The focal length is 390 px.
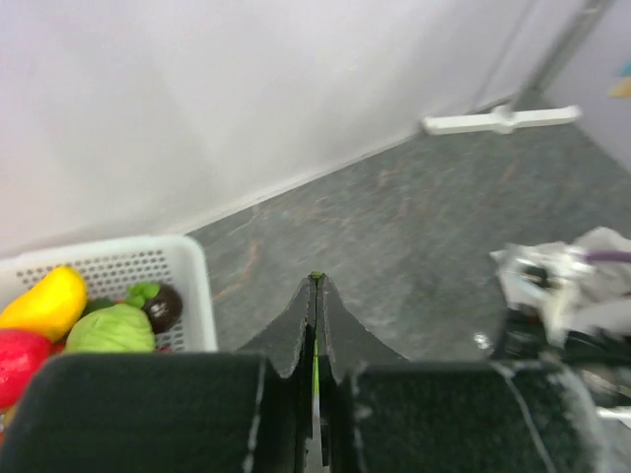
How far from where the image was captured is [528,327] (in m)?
0.31

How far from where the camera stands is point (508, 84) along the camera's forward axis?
0.85m

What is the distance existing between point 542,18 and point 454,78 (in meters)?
0.20

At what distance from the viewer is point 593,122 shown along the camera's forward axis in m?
0.84

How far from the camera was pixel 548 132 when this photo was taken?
2.721 feet

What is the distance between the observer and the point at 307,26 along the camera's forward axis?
450 mm

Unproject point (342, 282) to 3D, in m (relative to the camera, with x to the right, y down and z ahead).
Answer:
(0.033, 0.068, 0.594)

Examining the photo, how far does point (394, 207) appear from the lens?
0.68 m

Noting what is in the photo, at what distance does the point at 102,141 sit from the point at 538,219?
704 millimetres

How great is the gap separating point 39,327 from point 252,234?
0.983 feet

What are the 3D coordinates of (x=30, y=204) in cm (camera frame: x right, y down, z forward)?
(-32.5, -3.7, 42.6)

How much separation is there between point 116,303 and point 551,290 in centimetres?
48.4

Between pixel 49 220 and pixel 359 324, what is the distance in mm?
495

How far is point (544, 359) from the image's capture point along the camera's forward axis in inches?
11.43

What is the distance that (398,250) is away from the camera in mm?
634

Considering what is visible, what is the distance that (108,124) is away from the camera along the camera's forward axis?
1.337 feet

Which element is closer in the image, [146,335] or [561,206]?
[146,335]

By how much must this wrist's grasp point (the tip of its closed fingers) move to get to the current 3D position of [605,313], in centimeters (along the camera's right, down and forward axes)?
(24.7, 4.7, 18.0)

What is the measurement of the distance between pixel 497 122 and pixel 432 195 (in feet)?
0.83

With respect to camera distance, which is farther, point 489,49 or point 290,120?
point 489,49

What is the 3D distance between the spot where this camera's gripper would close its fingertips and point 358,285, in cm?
45.3

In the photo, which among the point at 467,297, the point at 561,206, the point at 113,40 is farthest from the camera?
the point at 561,206

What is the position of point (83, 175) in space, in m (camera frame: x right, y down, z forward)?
(-0.271, -0.071, 0.437)

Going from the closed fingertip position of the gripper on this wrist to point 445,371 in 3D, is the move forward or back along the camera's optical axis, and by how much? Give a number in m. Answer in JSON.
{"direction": "back", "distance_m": 0.116}

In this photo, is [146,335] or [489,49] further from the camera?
[489,49]

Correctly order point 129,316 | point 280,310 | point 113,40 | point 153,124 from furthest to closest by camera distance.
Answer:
point 280,310
point 153,124
point 129,316
point 113,40

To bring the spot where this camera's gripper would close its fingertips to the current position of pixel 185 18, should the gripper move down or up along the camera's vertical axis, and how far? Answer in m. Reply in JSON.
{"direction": "up", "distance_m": 0.230}
